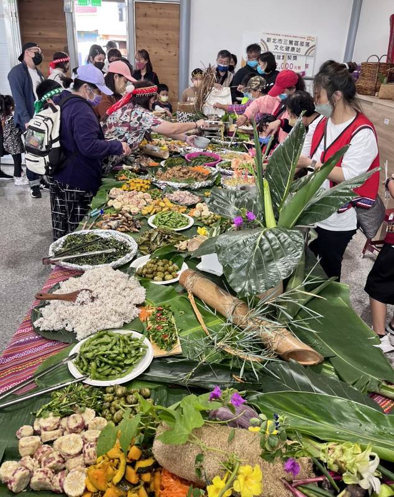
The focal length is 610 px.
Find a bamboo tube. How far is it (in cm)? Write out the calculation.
Position in the image: (242, 320)
Edges: (181, 274), (318, 363)
Size in pixels = sqrt((318 - 181)^2 + (363 - 274)^2) = 163 px
Actual size: about 53.0 cm
Depth = focal length * actual size / size in pixels = 610 * 53.0 / 163 = 198.3 cm
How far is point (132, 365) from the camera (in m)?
1.874
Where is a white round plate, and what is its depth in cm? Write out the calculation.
Position in the image: (123, 378)
Edges: (69, 371), (153, 354)
Size in pixels = sqrt((153 - 69)^2 + (371 - 354)^2) = 86 px
Actual size: about 26.0 cm
Depth = focal length * actual size / size in pixels = 610 * 26.0 / 86 = 184.4 cm
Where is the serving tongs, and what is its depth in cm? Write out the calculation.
Position in the image: (74, 256)
Edges: (42, 261), (115, 249)
Size in pixels = sqrt((115 - 42)^2 + (261 - 249)^2) = 74 px
Actual size: about 28.1 cm
Depth = focal length * actual size / size in pixels = 610 * 28.1 / 74 = 231.6 cm
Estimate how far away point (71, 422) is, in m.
1.707
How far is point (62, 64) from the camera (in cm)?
518.3
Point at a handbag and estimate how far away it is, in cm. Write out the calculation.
Position in the image: (371, 217)
Edges: (364, 234), (379, 196)
Size in pixels = sqrt((379 - 364)^2 + (234 - 196)^2) = 41 px
Actual size: about 18.9 cm
Depth = focal length * actual size / size in pixels = 610 * 18.9 / 41 = 281.2 cm
